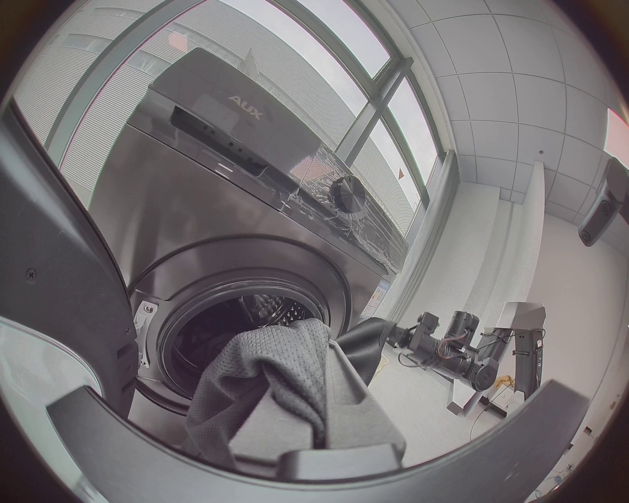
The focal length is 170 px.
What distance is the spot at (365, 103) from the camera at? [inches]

42.5 inches

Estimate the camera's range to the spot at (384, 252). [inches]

14.0 inches

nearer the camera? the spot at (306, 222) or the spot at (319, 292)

the spot at (306, 222)

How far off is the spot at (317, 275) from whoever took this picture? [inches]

11.5 inches

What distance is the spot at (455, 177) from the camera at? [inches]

80.7 inches

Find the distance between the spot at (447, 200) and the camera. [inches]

78.2 inches

